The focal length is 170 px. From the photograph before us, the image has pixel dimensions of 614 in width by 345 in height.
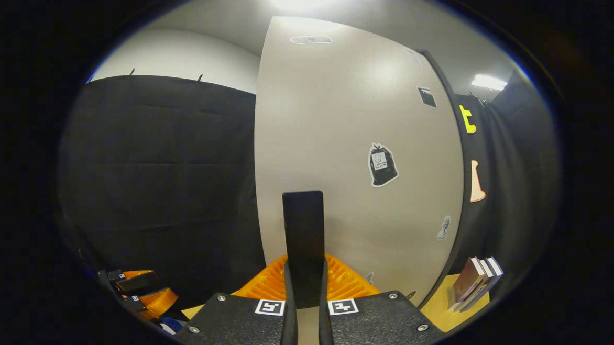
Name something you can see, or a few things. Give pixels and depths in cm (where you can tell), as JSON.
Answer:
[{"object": "door", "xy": [347, 119], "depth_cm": 14.8}, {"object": "books", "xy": [475, 281]}, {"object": "handle", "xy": [303, 234], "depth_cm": 11.7}]

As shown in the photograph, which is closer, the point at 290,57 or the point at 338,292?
the point at 338,292

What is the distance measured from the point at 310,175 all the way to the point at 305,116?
2.64 inches

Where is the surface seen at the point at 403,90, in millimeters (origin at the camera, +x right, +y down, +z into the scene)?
(100, -99, 133)

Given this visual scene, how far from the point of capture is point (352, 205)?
0.475 ft

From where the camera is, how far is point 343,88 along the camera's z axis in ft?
0.491

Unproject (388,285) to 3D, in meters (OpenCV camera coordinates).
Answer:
(0.088, 0.136, 0.124)

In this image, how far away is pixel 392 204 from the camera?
13.4 cm

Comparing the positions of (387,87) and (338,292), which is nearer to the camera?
(338,292)

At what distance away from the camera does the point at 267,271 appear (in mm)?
101

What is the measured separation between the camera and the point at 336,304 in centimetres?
5.8

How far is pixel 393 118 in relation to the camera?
0.136m

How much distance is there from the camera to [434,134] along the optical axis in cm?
12.3

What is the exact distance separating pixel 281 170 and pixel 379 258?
0.139 meters

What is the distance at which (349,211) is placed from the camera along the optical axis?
0.145m

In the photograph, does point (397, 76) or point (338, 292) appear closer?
point (338, 292)

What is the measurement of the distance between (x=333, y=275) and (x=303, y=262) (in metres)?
0.028
